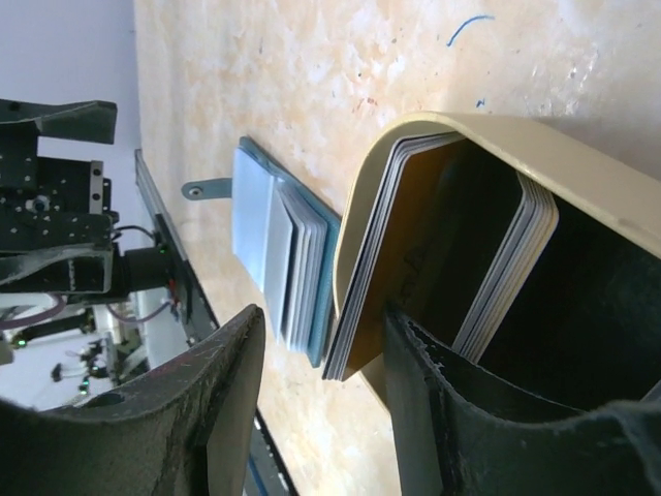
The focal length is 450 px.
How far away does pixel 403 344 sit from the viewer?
0.110 meters

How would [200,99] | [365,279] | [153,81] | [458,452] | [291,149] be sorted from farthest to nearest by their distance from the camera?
[153,81] → [200,99] → [291,149] → [365,279] → [458,452]

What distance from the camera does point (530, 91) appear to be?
139 millimetres

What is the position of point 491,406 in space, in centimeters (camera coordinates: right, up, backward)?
(2.6, -2.5, -7.0)

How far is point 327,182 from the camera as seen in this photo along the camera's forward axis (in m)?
0.255

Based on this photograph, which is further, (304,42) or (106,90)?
(106,90)

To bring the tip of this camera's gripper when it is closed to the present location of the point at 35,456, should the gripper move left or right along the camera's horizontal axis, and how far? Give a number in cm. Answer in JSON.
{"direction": "left", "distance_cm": 2.3}

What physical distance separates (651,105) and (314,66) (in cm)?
17.8

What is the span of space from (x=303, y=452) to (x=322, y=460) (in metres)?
0.036

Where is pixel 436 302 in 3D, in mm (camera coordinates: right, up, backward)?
(37, -19, -155)

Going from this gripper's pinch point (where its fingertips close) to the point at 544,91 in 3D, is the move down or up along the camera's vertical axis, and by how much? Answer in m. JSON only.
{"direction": "up", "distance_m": 0.069}

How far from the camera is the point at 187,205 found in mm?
563

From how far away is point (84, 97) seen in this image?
2.529ft

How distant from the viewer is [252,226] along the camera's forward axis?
0.343 m

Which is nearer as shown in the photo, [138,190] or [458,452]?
[458,452]

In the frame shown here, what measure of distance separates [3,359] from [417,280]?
3.844 feet

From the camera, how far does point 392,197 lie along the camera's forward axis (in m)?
0.129

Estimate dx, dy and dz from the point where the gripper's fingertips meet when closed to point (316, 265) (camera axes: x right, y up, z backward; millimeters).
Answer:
(-5, 12, -106)

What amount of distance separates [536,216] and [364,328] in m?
0.069

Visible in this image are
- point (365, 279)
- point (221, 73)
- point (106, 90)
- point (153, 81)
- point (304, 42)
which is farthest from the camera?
point (106, 90)

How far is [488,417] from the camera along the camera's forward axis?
0.059 meters

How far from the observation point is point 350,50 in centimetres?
21.9

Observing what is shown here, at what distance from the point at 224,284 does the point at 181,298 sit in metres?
0.192

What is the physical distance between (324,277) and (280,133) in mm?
107

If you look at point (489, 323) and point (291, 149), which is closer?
point (489, 323)

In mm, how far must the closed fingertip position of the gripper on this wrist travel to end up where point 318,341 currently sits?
132

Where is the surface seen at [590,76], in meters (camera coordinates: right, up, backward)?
(0.073, 0.048, -0.123)
